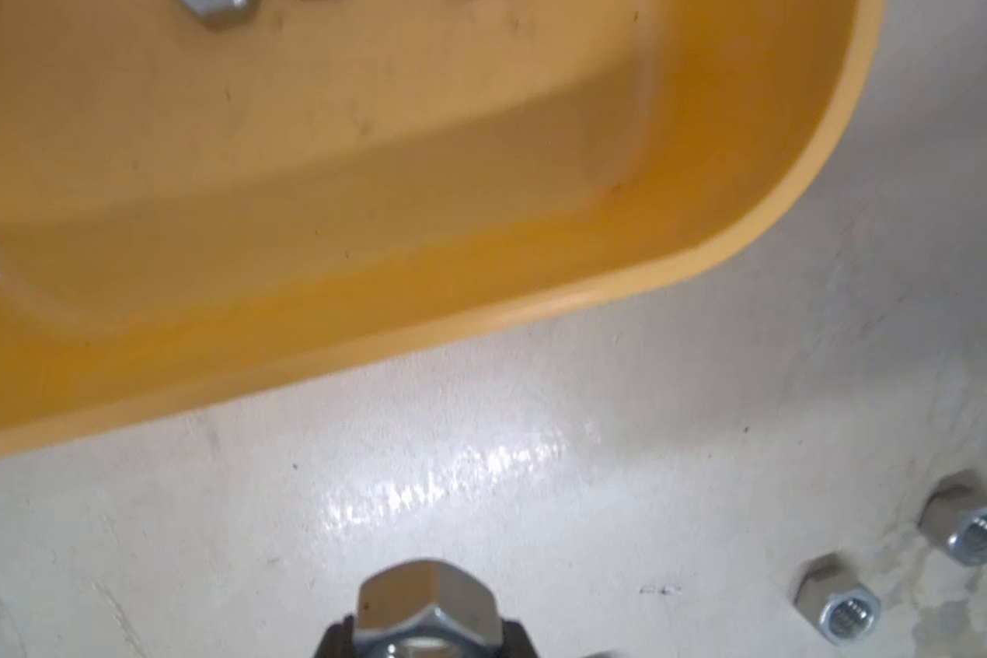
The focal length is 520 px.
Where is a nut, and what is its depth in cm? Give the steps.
Position in the image: (429, 626)
Endpoints: (354, 630), (495, 654)
Apparent size = √((495 - 354)² + (654 - 630)²) = 143 px
Physical size ≈ 2.3 cm
Depth = focal length × physical size / apparent size = 520 × 2.3 / 143 = 8.4 cm
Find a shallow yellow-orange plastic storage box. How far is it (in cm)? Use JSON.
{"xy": [66, 215], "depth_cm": 15.2}
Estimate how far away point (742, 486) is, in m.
0.193
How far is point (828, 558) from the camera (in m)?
0.204
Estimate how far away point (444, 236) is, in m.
0.160
